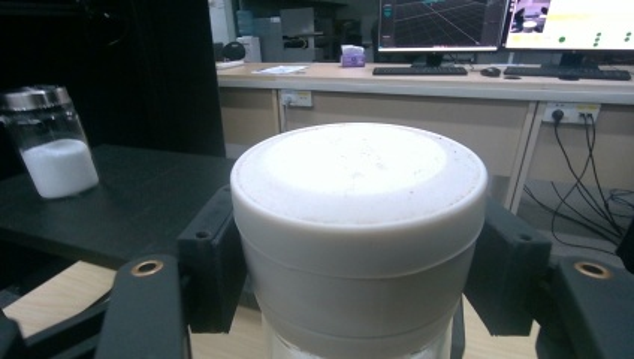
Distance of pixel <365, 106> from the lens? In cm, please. 144 cm.
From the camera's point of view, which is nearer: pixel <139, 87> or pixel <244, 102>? Pixel <139, 87>.
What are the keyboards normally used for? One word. Typing
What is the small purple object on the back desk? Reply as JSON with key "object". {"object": "tissue box"}
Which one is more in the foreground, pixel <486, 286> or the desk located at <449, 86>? Pixel <486, 286>.
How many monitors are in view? There are two monitors in view.
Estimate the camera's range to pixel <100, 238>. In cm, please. 25 cm.
